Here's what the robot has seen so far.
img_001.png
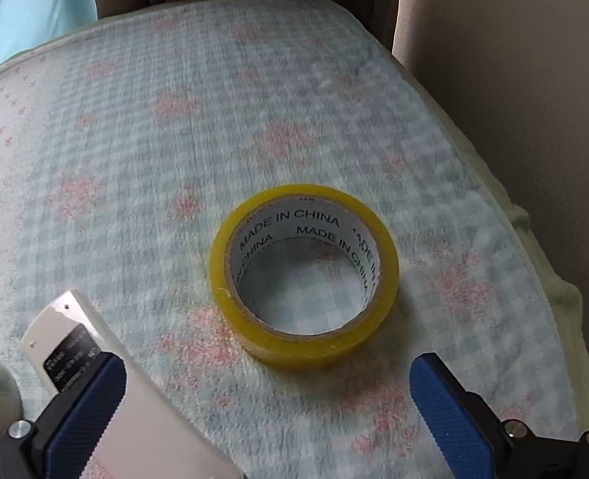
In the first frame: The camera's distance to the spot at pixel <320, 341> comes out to 0.137 m.
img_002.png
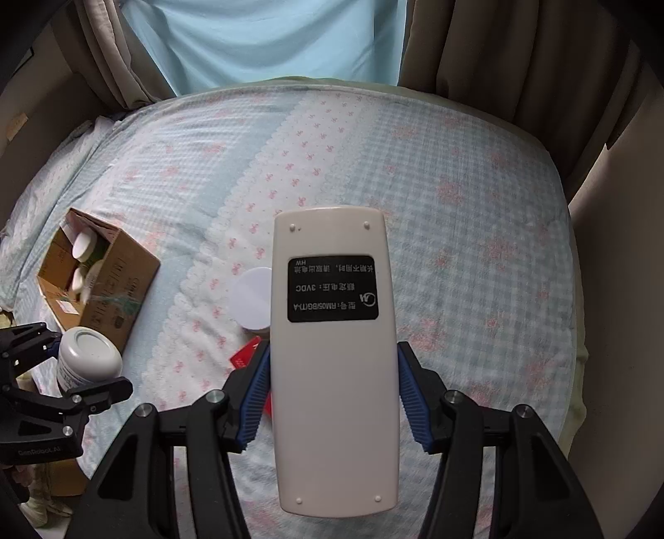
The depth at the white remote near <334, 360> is 0.100 m.
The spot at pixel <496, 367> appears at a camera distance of 0.214 m.
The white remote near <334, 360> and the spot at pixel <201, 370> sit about 0.229 m from each other.
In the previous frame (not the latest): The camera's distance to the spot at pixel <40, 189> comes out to 0.215 m.
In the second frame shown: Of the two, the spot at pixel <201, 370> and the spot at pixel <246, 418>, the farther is the spot at pixel <201, 370>.
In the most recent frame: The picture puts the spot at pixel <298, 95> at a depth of 0.453 m.
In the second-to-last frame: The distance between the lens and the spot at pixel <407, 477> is 0.136 m.
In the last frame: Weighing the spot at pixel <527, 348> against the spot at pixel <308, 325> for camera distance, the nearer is the spot at pixel <308, 325>.
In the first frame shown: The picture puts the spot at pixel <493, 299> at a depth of 0.185 m.
